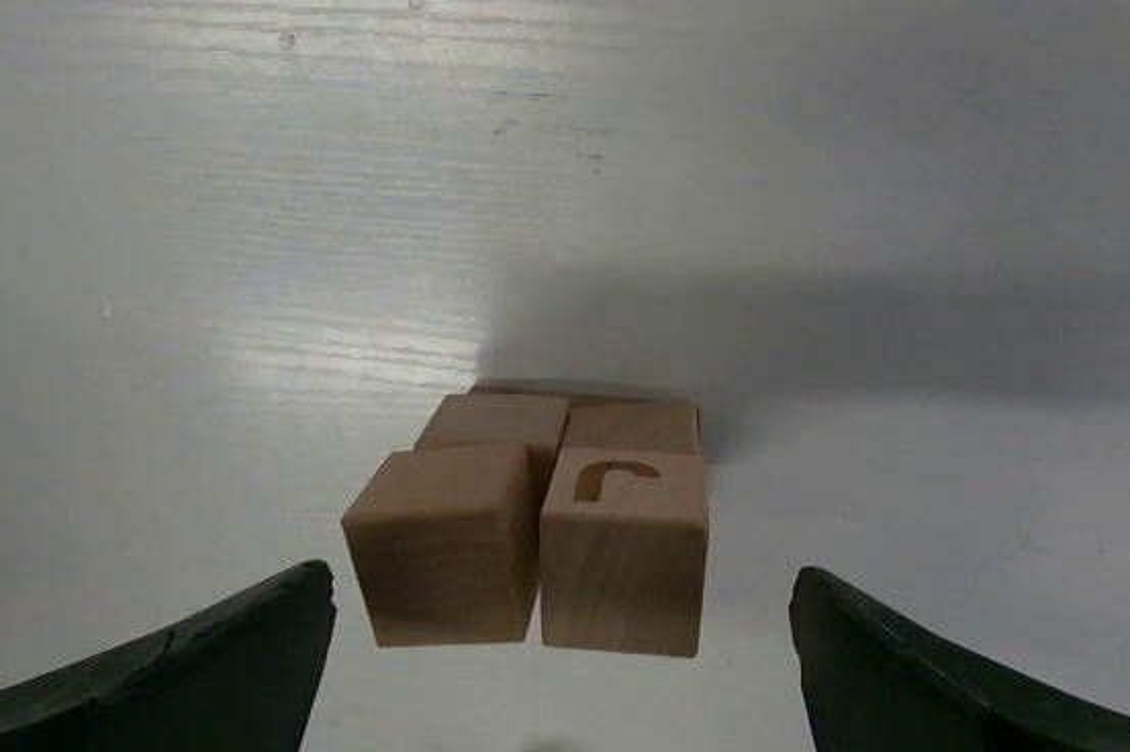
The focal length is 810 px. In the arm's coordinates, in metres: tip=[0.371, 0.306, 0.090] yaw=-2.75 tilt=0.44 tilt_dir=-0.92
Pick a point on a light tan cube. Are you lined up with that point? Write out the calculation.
Light tan cube: pixel (438, 526)
Where the gripper would land: (560, 586)
Error right in the picture ≈ -0.021 m
Error up in the picture ≈ 0.013 m
Picture right, in the arm's axes = (cos(yaw), sin(yaw)) = (cos(-2.75), sin(-2.75)) = (-0.924, -0.382)
Picture up, in the arm's axes = (-sin(yaw), cos(yaw)) = (0.382, -0.924)
Move = error right · picture right + error up · picture up = -0.021 · (-0.924, -0.382) + 0.013 · (0.382, -0.924) = (0.024, -0.004) m
New position = tip + move = (0.371, 0.306) + (0.024, -0.004) = (0.395, 0.302) m
Length of the move = √(0.024² + (-0.004)²) = 0.024 m
Lined up (within 0.02 m)? 0.024 ≥ 0.02, so no
